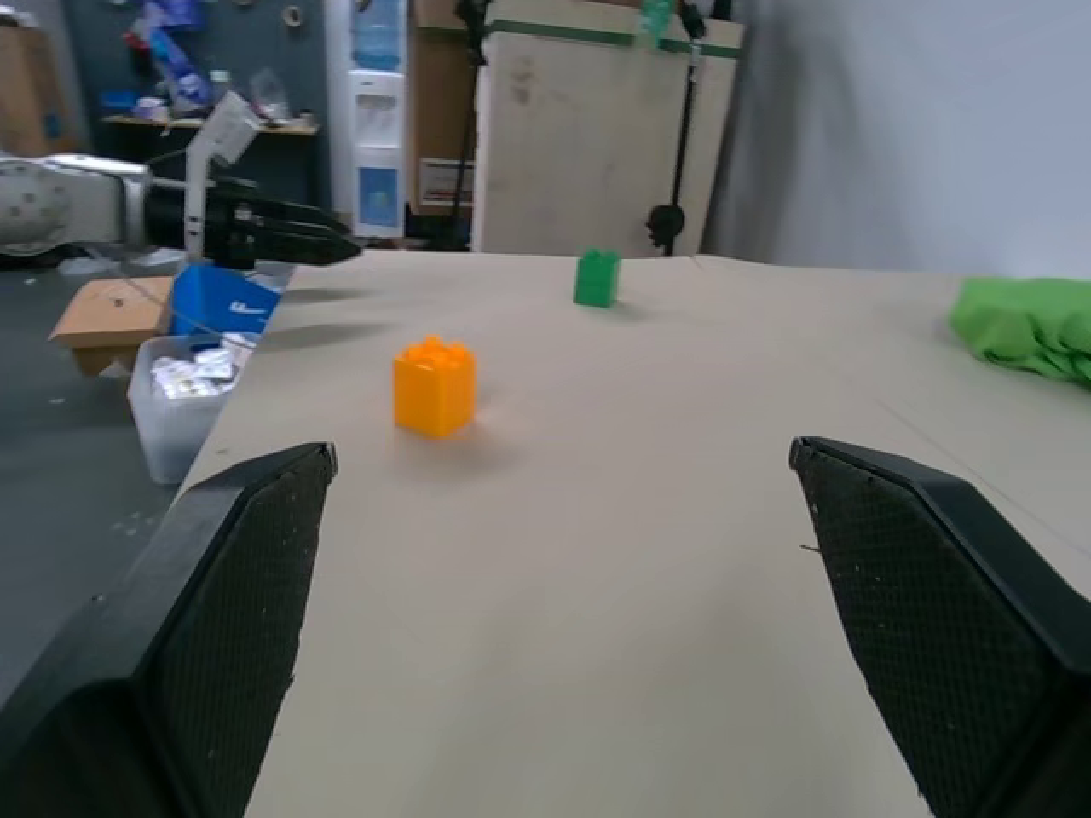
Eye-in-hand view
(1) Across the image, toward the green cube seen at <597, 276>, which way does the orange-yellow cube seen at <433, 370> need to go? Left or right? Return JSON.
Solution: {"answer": "right"}
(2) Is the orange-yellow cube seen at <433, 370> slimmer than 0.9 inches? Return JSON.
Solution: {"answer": false}
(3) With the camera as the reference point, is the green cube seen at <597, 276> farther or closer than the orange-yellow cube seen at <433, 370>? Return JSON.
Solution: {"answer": "farther"}
